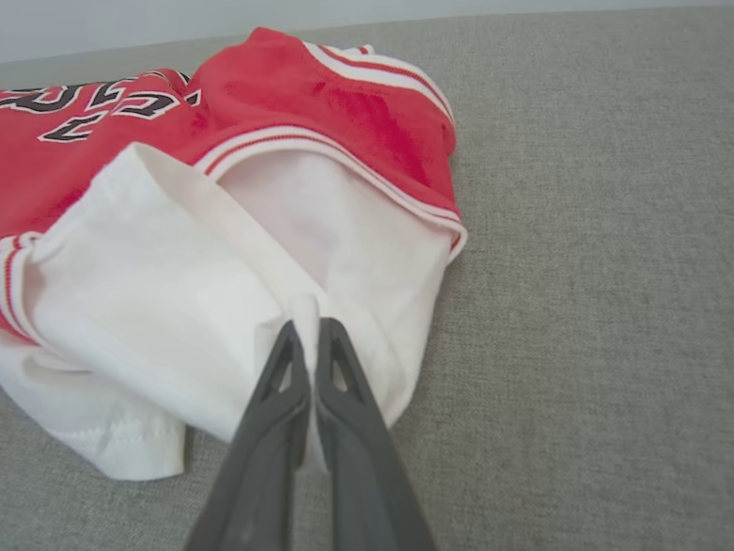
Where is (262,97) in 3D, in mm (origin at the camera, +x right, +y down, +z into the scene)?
(-41, -69, 176)

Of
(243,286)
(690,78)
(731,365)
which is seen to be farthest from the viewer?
(690,78)

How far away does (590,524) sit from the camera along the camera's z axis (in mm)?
115

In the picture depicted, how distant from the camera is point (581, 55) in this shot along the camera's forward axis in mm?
260

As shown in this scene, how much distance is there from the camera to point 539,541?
0.12 meters

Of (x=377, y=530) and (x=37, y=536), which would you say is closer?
(x=377, y=530)

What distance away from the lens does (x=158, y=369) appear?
10.7 cm

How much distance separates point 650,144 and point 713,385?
10.8 centimetres

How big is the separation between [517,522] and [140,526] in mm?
103

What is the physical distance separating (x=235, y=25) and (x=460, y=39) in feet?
1.12

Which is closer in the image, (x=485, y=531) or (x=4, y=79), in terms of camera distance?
(x=485, y=531)

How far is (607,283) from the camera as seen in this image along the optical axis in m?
0.15

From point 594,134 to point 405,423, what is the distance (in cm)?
15.0

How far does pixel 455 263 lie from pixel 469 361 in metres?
0.04

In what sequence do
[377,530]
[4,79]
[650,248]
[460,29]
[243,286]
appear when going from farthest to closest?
1. [4,79]
2. [460,29]
3. [650,248]
4. [243,286]
5. [377,530]

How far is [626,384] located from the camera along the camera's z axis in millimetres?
135

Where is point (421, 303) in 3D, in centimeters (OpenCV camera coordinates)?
(1.4, 0.8, 13.0)

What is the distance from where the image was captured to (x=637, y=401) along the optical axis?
0.431 ft

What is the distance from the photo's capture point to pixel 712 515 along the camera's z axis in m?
0.11

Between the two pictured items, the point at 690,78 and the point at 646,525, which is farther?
the point at 690,78

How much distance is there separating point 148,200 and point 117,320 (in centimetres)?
3.2

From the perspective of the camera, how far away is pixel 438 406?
136 millimetres

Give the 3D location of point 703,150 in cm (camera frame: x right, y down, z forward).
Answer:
(13.2, -4.9, 19.2)
